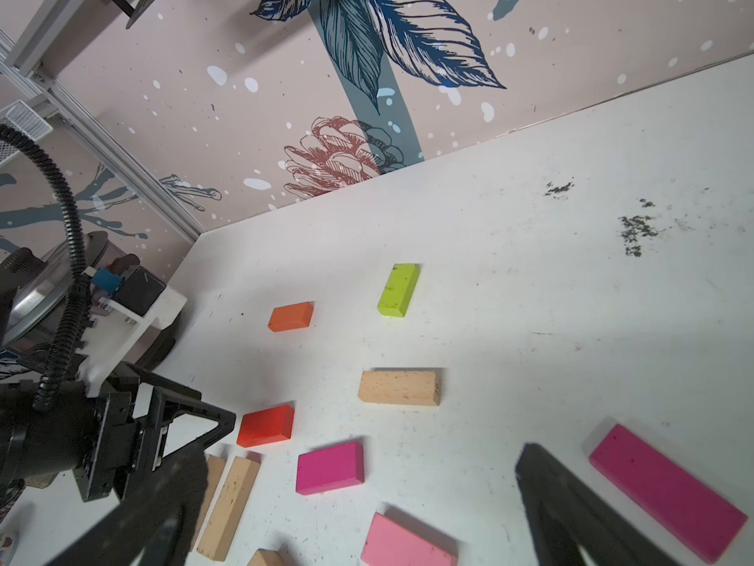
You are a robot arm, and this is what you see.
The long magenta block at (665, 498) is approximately 3 cm in width.
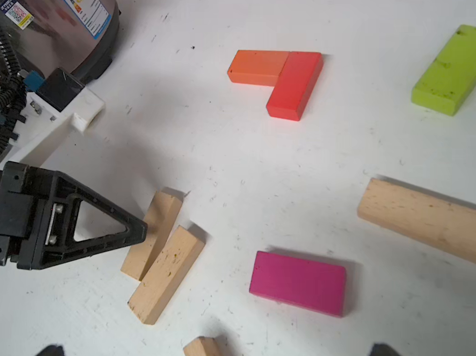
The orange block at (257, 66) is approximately 3 cm in width.
